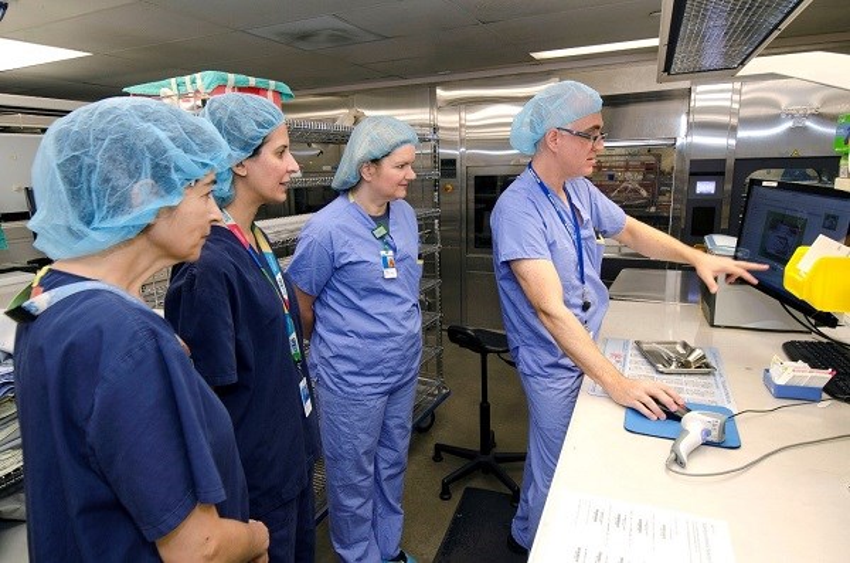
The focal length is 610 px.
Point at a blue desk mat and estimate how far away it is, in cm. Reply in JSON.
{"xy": [676, 427], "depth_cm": 115.6}
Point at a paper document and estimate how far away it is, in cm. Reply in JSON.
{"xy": [675, 380], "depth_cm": 135.4}
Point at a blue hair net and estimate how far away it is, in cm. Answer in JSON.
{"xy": [115, 172], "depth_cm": 87.3}
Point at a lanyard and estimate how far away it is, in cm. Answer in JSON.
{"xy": [265, 274], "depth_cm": 128.8}
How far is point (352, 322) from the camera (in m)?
1.677
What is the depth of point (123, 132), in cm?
87.7
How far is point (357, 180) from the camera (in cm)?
177.8
